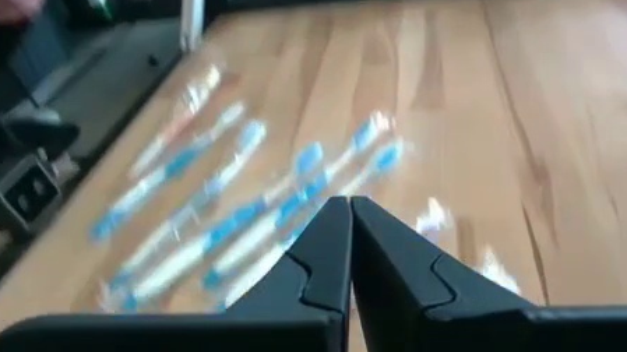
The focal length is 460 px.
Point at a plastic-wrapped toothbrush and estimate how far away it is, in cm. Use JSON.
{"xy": [145, 187], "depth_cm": 37.9}
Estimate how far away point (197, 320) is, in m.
0.036
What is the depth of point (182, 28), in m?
0.628
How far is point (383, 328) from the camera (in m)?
0.075
